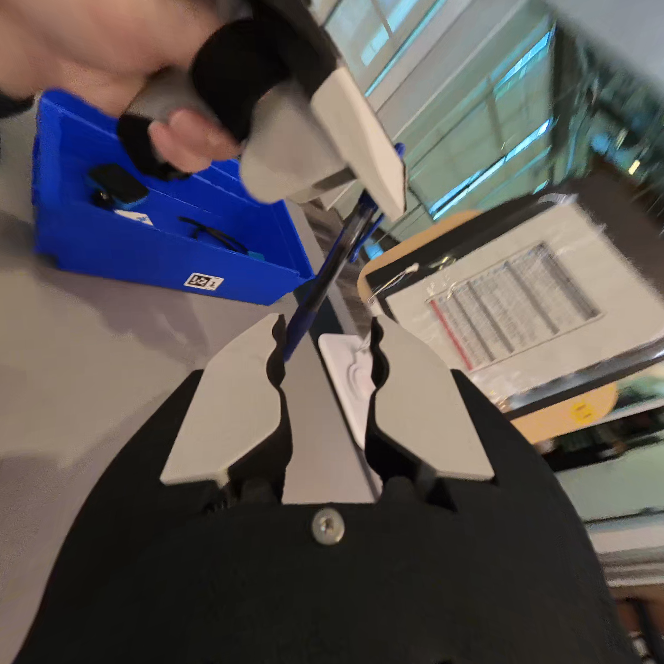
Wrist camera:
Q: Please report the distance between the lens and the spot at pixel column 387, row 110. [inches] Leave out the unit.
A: 115.0
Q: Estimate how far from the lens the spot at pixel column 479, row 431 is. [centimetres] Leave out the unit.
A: 7.2
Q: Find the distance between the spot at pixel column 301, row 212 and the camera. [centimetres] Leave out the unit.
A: 78.7
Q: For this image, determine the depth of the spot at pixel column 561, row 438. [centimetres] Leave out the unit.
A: 425.0
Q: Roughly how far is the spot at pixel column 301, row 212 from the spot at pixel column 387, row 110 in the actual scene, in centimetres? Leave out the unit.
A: 298.8
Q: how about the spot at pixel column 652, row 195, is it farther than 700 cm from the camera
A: No.
